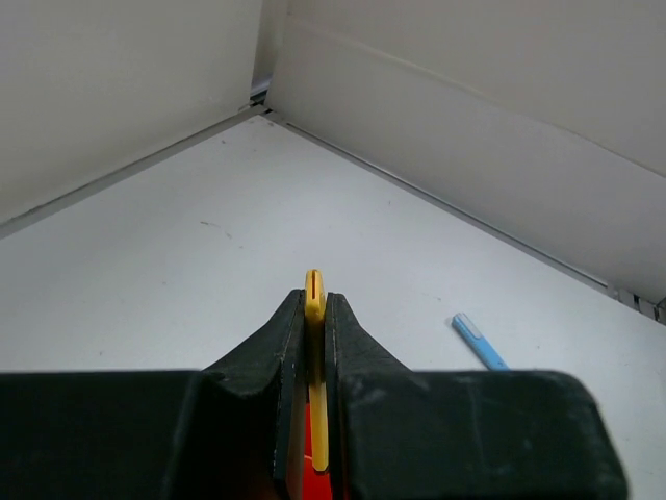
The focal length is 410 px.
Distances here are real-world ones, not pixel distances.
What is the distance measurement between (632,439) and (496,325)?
164 millimetres

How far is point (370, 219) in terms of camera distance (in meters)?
0.549

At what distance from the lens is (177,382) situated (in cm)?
3.5

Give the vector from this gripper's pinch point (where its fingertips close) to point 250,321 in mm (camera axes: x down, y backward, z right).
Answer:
(46, -238, -76)

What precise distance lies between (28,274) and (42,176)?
121mm

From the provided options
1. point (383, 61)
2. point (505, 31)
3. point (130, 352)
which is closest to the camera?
point (130, 352)

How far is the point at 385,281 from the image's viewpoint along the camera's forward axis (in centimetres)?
47.1

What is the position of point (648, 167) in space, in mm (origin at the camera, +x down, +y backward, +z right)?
(-121, -548, 426)

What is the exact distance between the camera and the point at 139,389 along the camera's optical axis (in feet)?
0.110

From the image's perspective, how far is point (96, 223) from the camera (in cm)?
42.2

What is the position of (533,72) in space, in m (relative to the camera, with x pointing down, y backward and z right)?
(-0.252, -0.554, 0.271)

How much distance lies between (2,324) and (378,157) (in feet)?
1.843

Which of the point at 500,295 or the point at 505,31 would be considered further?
the point at 505,31

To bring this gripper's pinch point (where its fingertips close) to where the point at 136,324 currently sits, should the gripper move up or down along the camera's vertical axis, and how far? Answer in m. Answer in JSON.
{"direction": "down", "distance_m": 0.044}

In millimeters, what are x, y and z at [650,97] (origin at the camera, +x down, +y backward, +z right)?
(-201, -511, 399)

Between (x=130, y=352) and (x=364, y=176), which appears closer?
(x=130, y=352)

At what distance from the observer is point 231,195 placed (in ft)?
1.671

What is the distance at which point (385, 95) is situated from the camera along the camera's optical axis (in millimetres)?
659

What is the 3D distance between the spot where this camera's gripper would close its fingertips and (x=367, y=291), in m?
0.309

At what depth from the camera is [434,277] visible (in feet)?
1.637

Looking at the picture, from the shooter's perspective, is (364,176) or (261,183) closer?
(261,183)

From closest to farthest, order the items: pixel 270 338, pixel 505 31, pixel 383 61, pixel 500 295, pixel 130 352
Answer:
pixel 270 338 → pixel 130 352 → pixel 500 295 → pixel 505 31 → pixel 383 61

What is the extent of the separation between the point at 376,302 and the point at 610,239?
409 mm

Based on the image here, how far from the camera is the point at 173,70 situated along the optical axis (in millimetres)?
508

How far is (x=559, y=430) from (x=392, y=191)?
0.596 meters

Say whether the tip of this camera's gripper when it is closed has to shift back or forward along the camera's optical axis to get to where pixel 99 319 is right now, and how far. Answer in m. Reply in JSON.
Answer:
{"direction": "forward", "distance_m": 0.200}

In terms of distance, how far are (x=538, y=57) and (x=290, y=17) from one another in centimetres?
39.3
